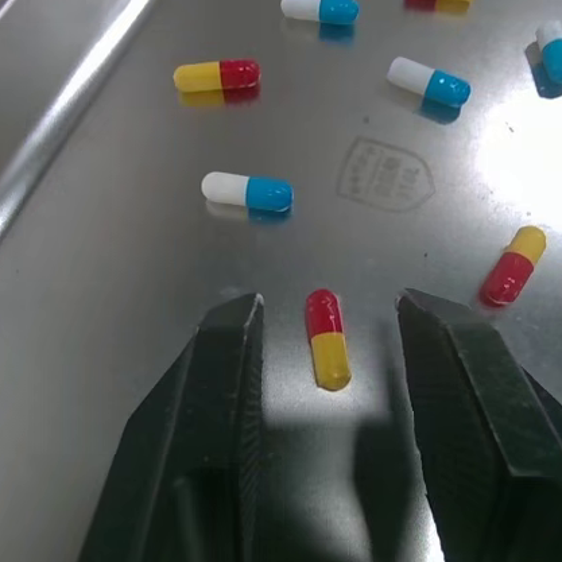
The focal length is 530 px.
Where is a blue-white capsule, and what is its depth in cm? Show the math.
Location: (262, 193)
Opposite edges: (201, 185), (293, 198)
Size in pixels = √((293 − 201)² + (198 − 185)²) = 93 px
Physical size ≈ 2.3 cm
Distance from the camera = focal length × physical size / size in pixels = 530 × 2.3 / 93 = 13.1 cm
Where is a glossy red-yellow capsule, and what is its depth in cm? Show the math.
Location: (325, 326)
Opposite edges: (319, 290), (334, 390)
Size in pixels = √((334 − 319)² + (390 − 290)²) = 101 px
Physical size ≈ 2.2 cm
Distance from the camera = focal length × physical size / size in pixels = 530 × 2.2 / 101 = 11.5 cm
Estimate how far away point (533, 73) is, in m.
0.14
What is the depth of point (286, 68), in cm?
14.7
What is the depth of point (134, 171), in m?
0.13
